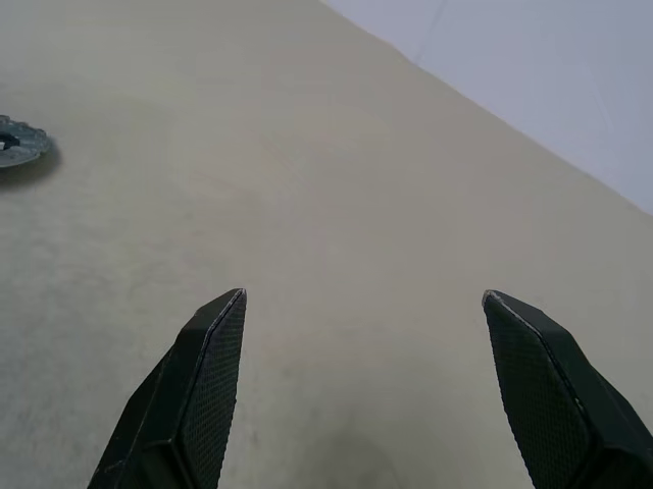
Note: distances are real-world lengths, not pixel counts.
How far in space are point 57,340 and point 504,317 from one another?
0.187 meters

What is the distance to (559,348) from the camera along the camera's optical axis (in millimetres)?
75

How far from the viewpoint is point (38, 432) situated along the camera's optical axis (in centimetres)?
15.4

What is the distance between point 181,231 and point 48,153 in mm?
105

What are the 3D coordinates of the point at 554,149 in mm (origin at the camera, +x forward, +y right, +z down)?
(532, 312, -127)

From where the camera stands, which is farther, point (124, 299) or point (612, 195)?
point (612, 195)

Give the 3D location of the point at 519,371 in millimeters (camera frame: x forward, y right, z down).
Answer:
(83, 41, 26)

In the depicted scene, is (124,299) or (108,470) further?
(124,299)

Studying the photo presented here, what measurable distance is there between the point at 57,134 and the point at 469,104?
20.68 inches

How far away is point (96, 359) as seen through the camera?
0.595ft

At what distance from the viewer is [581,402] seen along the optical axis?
6.5cm

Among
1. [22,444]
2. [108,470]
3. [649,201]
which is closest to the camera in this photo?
[108,470]

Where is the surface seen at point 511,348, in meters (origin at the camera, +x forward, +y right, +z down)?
(0.088, 0.042, 0.023)

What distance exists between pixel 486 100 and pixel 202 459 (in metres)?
0.606

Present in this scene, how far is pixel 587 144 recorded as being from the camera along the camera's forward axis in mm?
508

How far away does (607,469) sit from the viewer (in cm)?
6.1

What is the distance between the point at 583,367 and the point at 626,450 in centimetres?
1.5

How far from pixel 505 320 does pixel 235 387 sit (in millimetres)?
64

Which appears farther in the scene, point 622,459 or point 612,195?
point 612,195

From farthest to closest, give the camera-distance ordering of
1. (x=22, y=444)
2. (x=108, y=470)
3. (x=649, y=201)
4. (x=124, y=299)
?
(x=649, y=201)
(x=124, y=299)
(x=22, y=444)
(x=108, y=470)

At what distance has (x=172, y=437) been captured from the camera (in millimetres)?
62

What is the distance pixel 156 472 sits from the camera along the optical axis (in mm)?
62

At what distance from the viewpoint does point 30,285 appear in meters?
0.200
